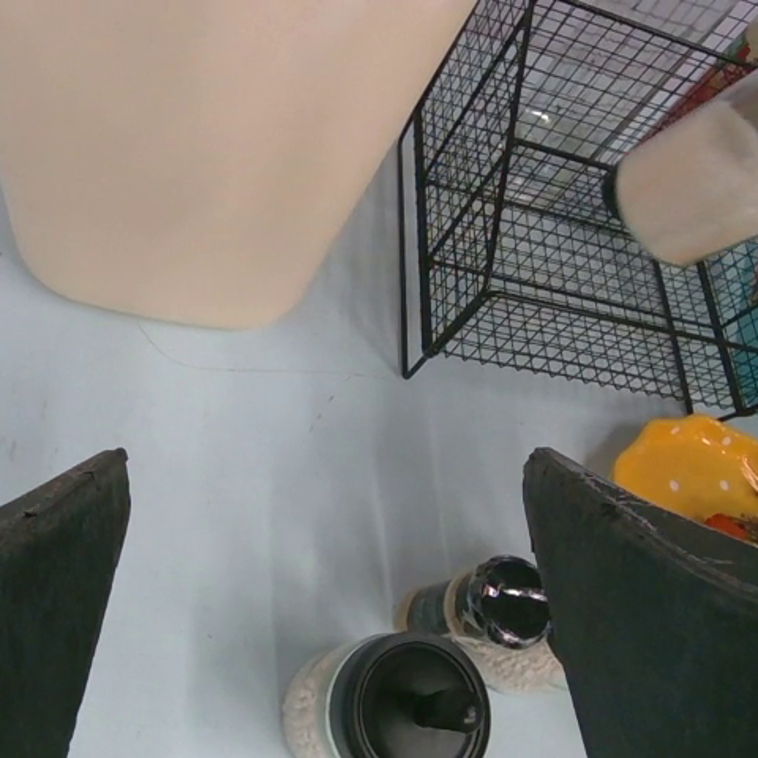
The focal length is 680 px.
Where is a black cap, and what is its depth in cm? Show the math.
Location: (408, 690)
Opposite edges: (332, 695), (487, 695)
Apparent size = 487 - 332 = 155 px
Actual size ~ 6.2 cm
Distance = focal length * actual size / apparent size = 680 * 6.2 / 155 = 27.2 cm
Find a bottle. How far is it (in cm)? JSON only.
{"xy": [195, 117], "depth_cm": 26.5}
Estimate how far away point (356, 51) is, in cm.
23.8
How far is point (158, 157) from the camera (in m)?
0.286
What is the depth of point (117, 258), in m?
0.360
